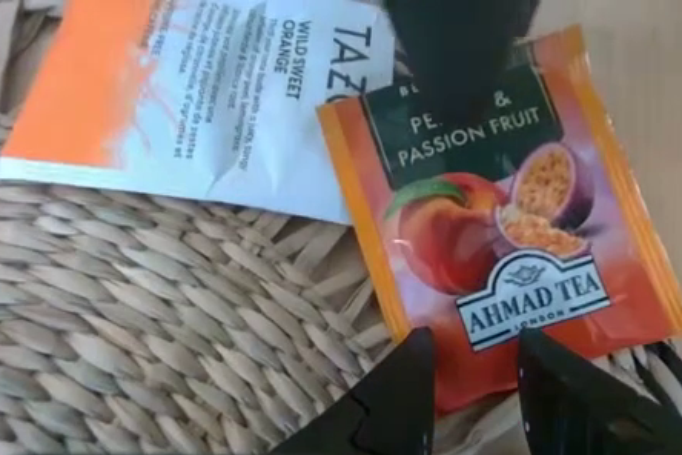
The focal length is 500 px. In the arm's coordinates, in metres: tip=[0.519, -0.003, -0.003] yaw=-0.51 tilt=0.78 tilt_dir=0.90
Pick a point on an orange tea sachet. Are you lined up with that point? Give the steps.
Orange tea sachet: pixel (504, 215)
Spot straight below the gripper: (465, 358)
Offset right in the picture: about 0.008 m
Offset up in the picture: about 0.031 m
Picture right, in the arm's axes = (cos(yaw), sin(yaw)) = (cos(-0.51), sin(-0.51)) = (0.873, -0.488)
Picture up, in the arm's axes = (-sin(yaw), cos(yaw)) = (0.488, 0.873)
Move = offset right * picture right + offset up * picture up = 0.008 * (0.873, -0.488) + 0.031 * (0.488, 0.873) = (0.022, 0.023) m
Goal = tip + move = (0.519, -0.003) + (0.022, 0.023) = (0.541, 0.020) m
Length of the move = sqrt(0.022^2 + 0.023^2) = 0.032 m
Lined up (within 0.02 m)? 0.032 >= 0.02, so no
